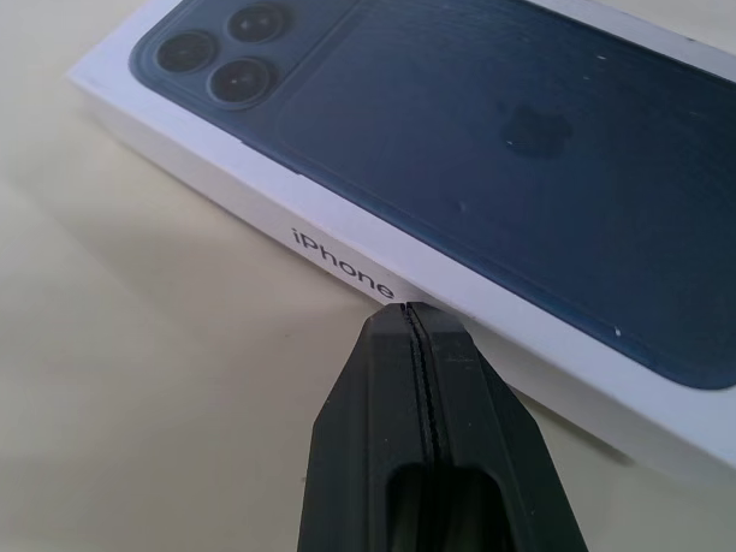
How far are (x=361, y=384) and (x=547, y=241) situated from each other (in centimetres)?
4.6

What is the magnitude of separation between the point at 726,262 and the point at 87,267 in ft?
0.465

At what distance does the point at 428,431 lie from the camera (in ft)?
0.199

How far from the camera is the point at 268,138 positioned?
10.0 cm

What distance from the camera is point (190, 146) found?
101 millimetres

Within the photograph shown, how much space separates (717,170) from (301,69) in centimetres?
8.9

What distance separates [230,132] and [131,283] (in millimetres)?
47

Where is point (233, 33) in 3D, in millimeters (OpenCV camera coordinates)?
(-32, -58, 112)

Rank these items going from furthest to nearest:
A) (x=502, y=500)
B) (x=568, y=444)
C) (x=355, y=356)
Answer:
(x=568, y=444)
(x=355, y=356)
(x=502, y=500)

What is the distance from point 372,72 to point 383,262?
46 millimetres

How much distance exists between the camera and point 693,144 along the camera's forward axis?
3.80 inches

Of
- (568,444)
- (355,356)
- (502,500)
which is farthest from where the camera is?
(568,444)

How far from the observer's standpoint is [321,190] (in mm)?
95

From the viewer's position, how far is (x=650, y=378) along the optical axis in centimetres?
7.9

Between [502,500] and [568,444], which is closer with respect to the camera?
[502,500]

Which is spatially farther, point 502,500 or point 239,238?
point 239,238

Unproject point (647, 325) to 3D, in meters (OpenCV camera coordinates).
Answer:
(0.048, 0.009, 0.082)

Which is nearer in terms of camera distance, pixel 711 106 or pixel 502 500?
pixel 502 500

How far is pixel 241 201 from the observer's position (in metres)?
0.105

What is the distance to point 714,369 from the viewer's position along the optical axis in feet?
0.258

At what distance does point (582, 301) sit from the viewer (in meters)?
0.084

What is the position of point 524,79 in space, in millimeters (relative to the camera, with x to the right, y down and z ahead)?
(34, -43, 103)

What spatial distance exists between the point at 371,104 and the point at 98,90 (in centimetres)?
6.4
